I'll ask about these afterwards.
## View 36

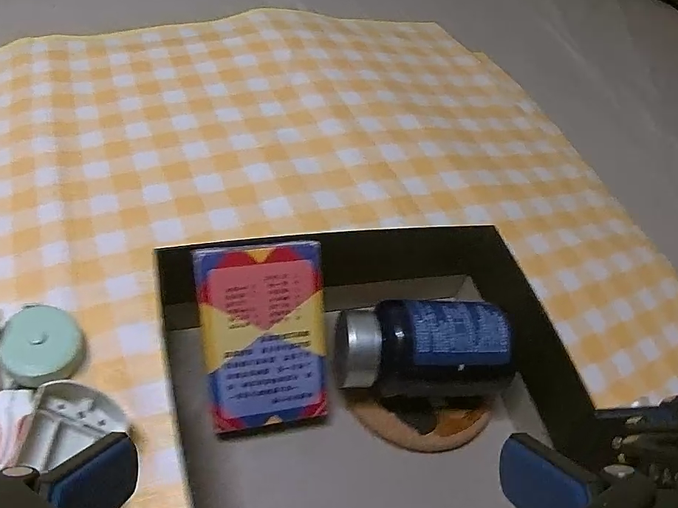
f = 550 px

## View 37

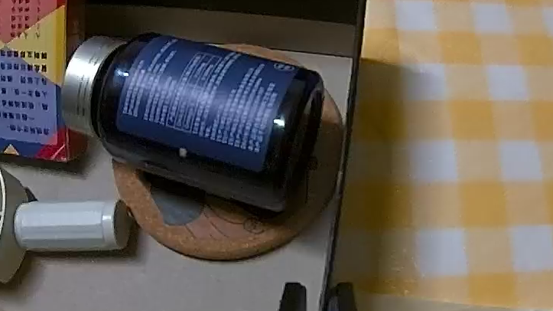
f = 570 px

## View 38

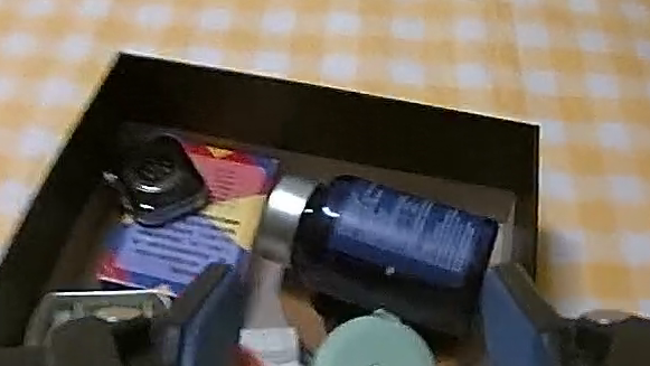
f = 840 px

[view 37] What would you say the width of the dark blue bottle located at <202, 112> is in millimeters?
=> ~51 mm
